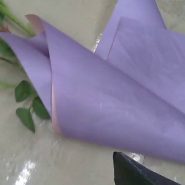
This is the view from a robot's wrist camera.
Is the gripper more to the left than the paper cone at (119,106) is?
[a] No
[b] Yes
b
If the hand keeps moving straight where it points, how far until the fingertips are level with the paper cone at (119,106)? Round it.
4 in
